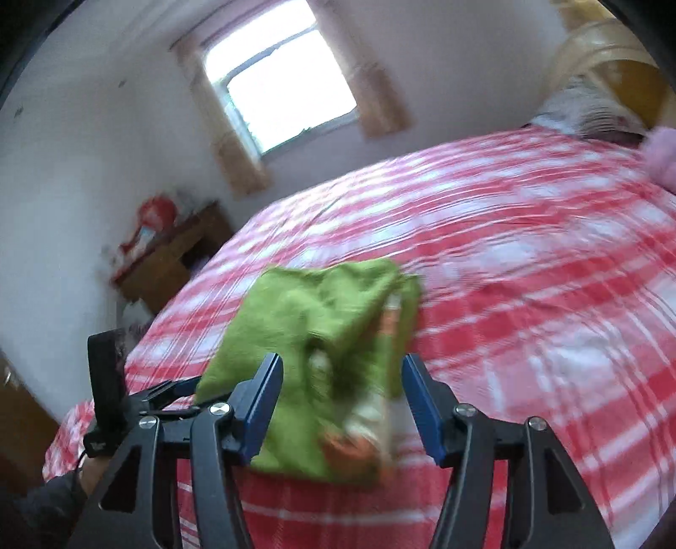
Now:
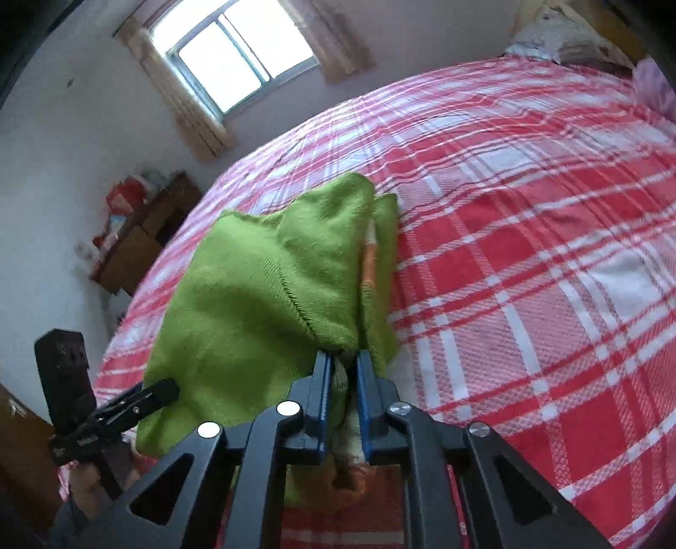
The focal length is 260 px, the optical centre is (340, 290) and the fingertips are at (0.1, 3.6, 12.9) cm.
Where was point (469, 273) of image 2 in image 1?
[466, 345]
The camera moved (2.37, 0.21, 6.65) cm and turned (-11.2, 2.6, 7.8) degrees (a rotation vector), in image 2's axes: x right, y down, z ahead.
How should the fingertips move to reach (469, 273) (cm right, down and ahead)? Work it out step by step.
Match in image 1: (466, 345)
Lens distortion: too large to triangulate
Estimated depth ~ 14.5 cm
Right of the camera ~ 7.9 cm
Down from the camera ~ -1.0 cm
From the fingertips = (right, down, depth) - fingertips = (7.9, -1.0, 14.5) - (0.1, 3.6, 12.9) = (7.8, -4.6, 1.6) cm
Would the fingertips close on that exact spot? no
